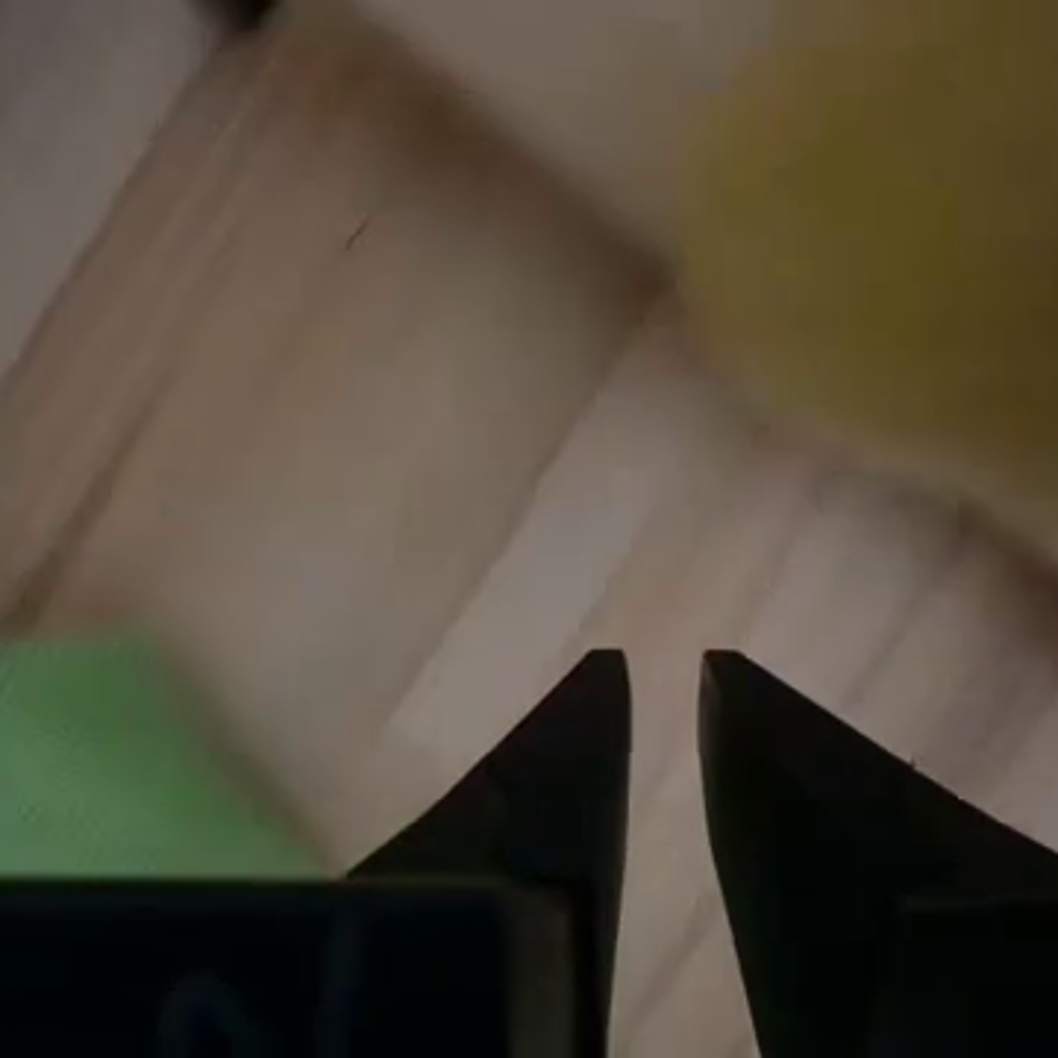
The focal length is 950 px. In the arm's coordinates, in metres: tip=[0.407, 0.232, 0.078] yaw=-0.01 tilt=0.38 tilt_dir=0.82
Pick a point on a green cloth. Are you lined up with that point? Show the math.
Green cloth: pixel (51, 768)
Spot straight below the gripper: (530, 604)
Gap right in the image ≈ -0.083 m
Gap up in the image ≈ -0.020 m
Image right, in the arm's axes = (cos(yaw), sin(yaw)) = (cos(-0.01), sin(-0.01)) = (1.000, -0.010)
Image up, in the arm's axes = (-sin(yaw), cos(yaw)) = (0.010, 1.000)
Move = gap right × image right + gap up × image up = -0.083 × (1.000, -0.010) + (-0.020) × (0.010, 1.000) = (-0.083, -0.019) m
New position = tip + move = (0.407, 0.232) + (-0.083, -0.019) = (0.324, 0.213) m
Length of the move = √((-0.083)² + (-0.019)²) = 0.085 m
Lined up (within 0.02 m)? 0.085 ≥ 0.02, so no
